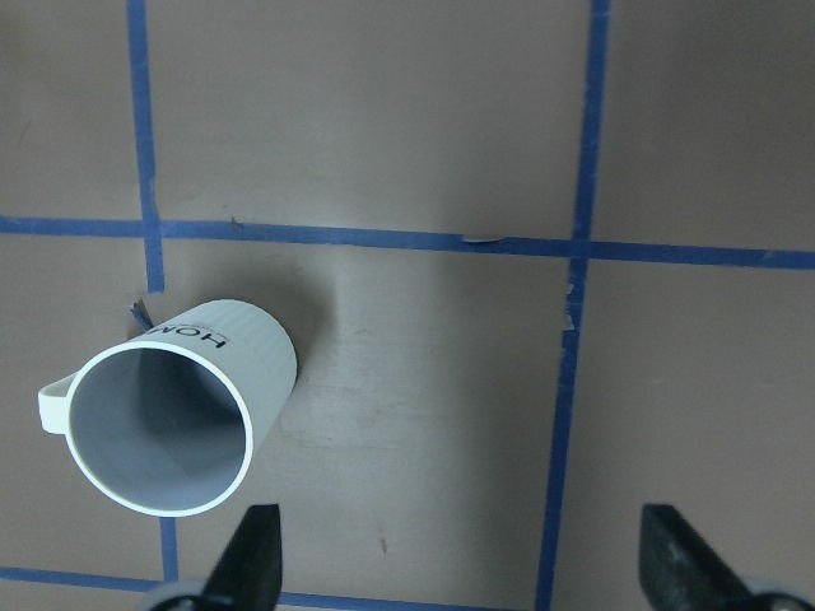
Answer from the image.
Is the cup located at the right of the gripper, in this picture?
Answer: nope
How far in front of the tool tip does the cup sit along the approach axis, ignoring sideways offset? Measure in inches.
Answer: roughly 6.8 in
